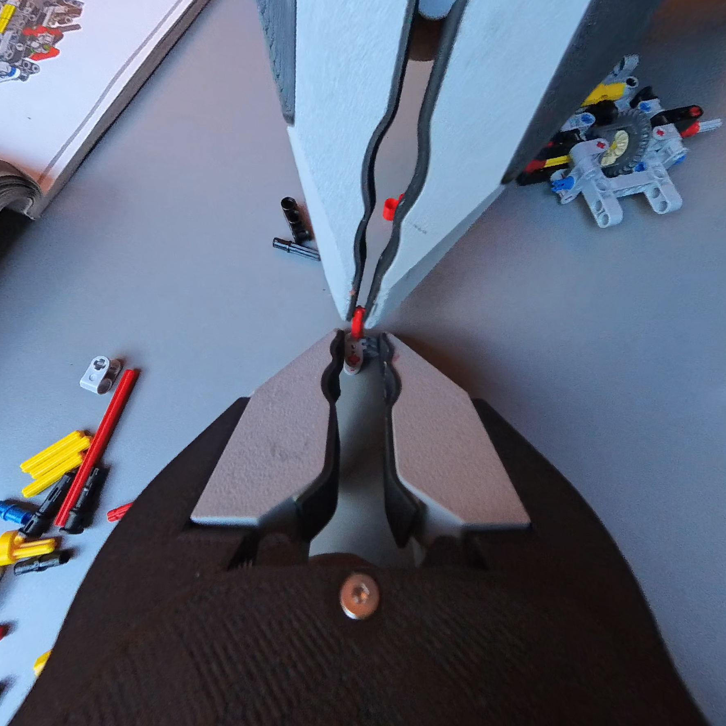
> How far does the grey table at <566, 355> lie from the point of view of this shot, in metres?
0.160 m
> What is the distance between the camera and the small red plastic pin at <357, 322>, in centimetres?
13.0 cm
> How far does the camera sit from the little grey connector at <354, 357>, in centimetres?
13.9 cm
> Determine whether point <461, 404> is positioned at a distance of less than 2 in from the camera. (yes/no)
no
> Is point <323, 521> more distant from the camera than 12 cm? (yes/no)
no
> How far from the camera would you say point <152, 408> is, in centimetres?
14.2 cm
